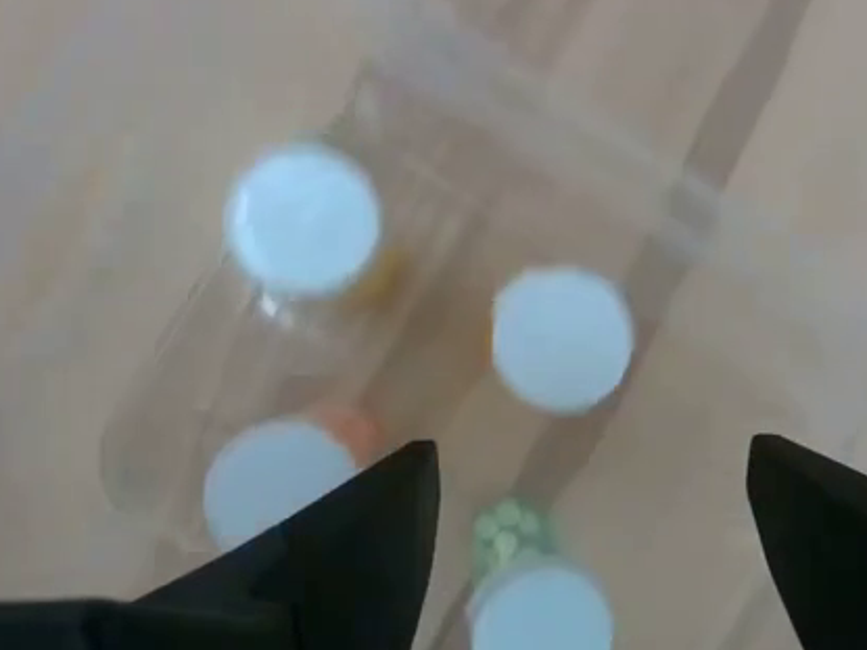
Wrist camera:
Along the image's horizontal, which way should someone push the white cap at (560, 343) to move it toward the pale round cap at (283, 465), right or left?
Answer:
left
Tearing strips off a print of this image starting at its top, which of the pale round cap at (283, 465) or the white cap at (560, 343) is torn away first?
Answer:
the white cap
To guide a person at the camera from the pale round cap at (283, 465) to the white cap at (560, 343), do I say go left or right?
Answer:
right
